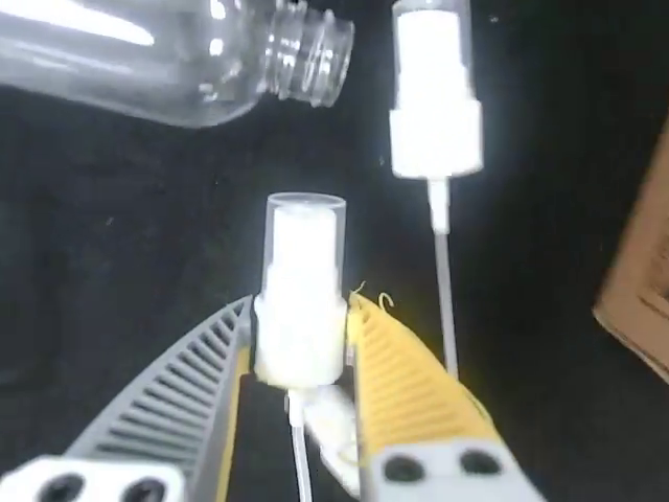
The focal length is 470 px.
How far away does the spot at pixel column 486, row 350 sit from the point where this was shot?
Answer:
The estimated depth of the spot at pixel column 486, row 350 from the camera is 17.2 cm.
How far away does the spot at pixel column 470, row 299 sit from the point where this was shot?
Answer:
The estimated depth of the spot at pixel column 470, row 299 from the camera is 16.4 cm.
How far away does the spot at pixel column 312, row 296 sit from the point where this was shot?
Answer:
The estimated depth of the spot at pixel column 312, row 296 from the camera is 11.5 cm.
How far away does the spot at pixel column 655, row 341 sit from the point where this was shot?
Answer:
The estimated depth of the spot at pixel column 655, row 341 from the camera is 13.9 cm.
